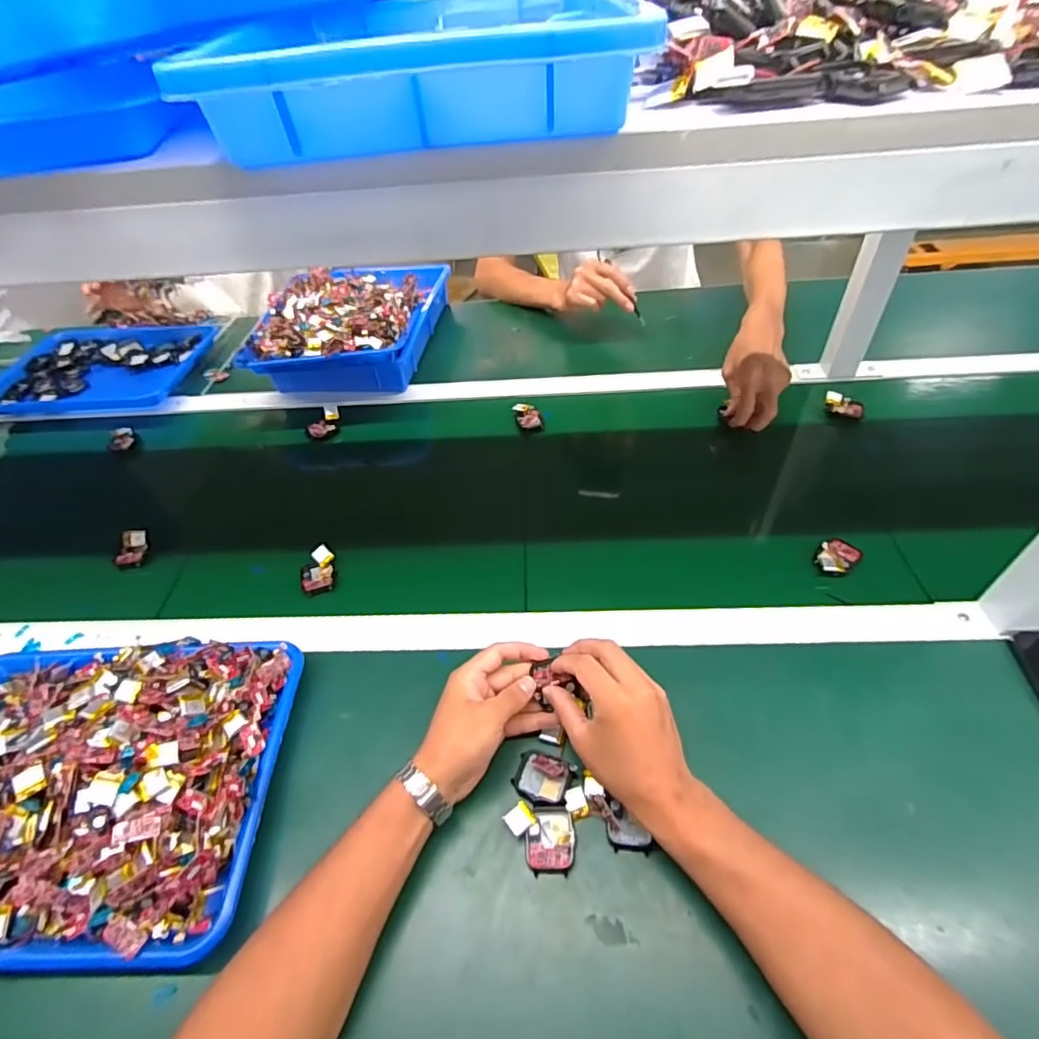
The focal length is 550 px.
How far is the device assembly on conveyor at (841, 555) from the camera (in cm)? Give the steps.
Edges: (814, 557), (862, 557)
Actual span ≈ 5.4 cm
Apparent span = 862 - 814 = 48 px
Distance from the camera = focal length * actual span / apparent span = 550 * 5.4 / 48 = 61.9 cm
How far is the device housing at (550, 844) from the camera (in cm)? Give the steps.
Edges: (550, 807), (550, 872)
Actual span ≈ 5.1 cm
Apparent span = 872 - 807 = 65 px
Distance from the camera = focal length * actual span / apparent span = 550 * 5.1 / 65 = 43.2 cm
